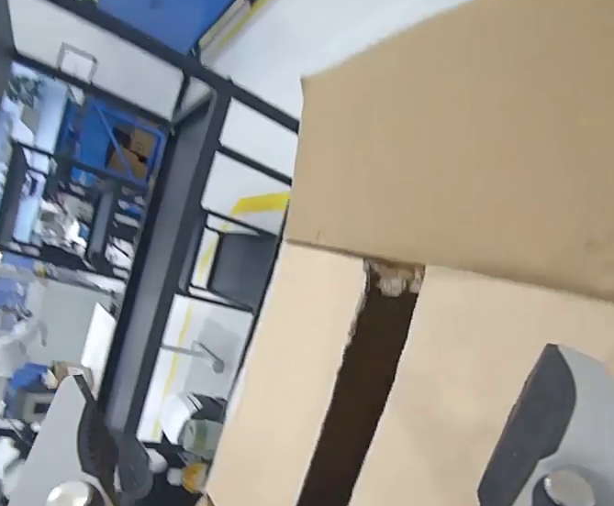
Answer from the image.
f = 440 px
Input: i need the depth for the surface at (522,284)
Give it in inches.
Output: Close to 6.3 in.
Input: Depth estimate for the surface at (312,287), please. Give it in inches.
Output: That's 11.7 in.
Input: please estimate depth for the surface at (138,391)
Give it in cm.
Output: Approximately 69.5 cm.
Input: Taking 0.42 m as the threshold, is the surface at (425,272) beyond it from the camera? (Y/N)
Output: N
